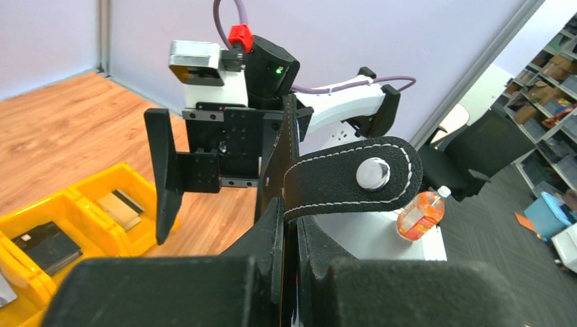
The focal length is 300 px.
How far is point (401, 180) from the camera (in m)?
0.073
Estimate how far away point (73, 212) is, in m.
0.538
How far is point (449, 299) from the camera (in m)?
0.031
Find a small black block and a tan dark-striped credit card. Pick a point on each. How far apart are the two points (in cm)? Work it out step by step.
Small black block: pixel (44, 246), depth ≈ 50.3 cm
Tan dark-striped credit card: pixel (119, 206), depth ≈ 62.6 cm
Difference in the image plane ≈ 7.8 cm
Depth difference = 62.6 - 50.3 = 12.3 cm
Straight-line distance = √(difference in the image plane² + depth difference²) = √(7.8² + 12.3²) = 14.6 cm
